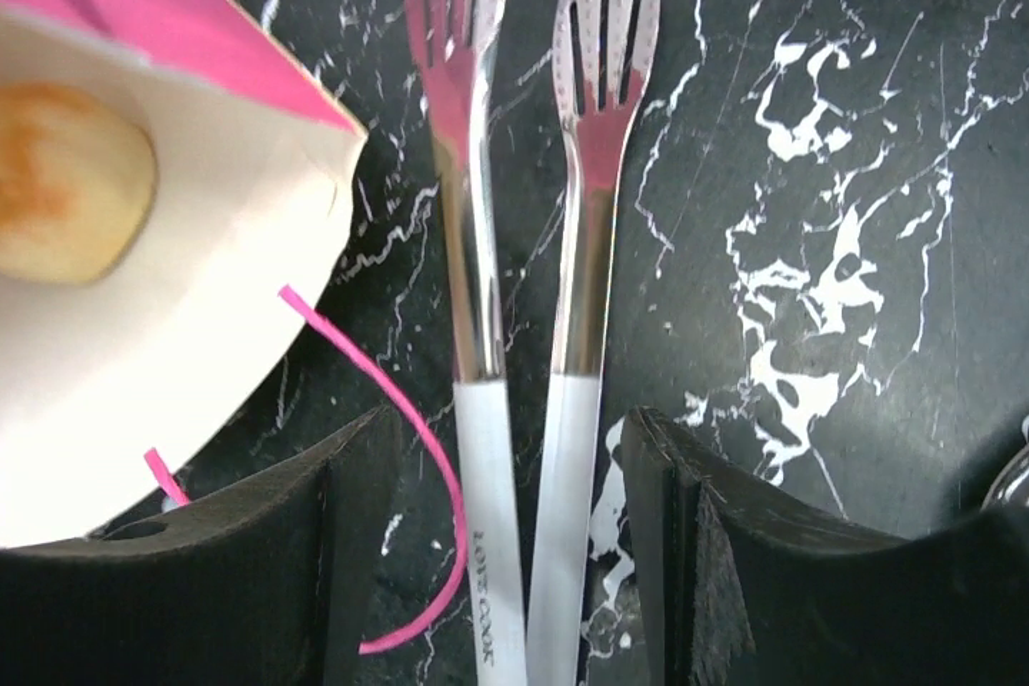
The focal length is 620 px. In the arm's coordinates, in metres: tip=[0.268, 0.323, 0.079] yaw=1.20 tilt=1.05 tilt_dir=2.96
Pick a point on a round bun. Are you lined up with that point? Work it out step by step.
Round bun: at (49, 177)
Going straight down, the gripper lands at: (567, 425)
Offset right in the picture ≈ -0.179 m
Offset up in the picture ≈ 0.088 m
Picture right, in the arm's axes = (cos(yaw), sin(yaw)) = (cos(1.20), sin(1.20)) = (0.362, 0.932)
Picture up, in the arm's axes = (-sin(yaw), cos(yaw)) = (-0.932, 0.362)
Move = offset right * picture right + offset up * picture up = -0.179 * (0.362, 0.932) + 0.088 * (-0.932, 0.362) = (-0.147, -0.135) m
Target = tip + move = (0.268, 0.323) + (-0.147, -0.135) = (0.121, 0.188) m
Length of the move = sqrt((-0.147)^2 + (-0.135)^2) = 0.200 m
Lined up (within 0.02 m)? 0.200 >= 0.02, so no
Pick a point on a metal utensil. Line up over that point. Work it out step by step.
Metal utensil: at (603, 42)
Going straight down, the gripper lands at: (567, 425)
Offset right in the picture ≈ 0.014 m
Offset up in the picture ≈ 0.135 m
Picture right, in the arm's axes = (cos(yaw), sin(yaw)) = (cos(1.20), sin(1.20)) = (0.362, 0.932)
Picture up, in the arm's axes = (-sin(yaw), cos(yaw)) = (-0.932, 0.362)
Move = offset right * picture right + offset up * picture up = 0.014 * (0.362, 0.932) + 0.135 * (-0.932, 0.362) = (-0.121, 0.062) m
Target = tip + move = (0.268, 0.323) + (-0.121, 0.062) = (0.147, 0.385) m
Length of the move = sqrt((-0.121)^2 + 0.062^2) = 0.136 m
Lined up before the move (within 0.02 m)? 0.136 >= 0.02, so no
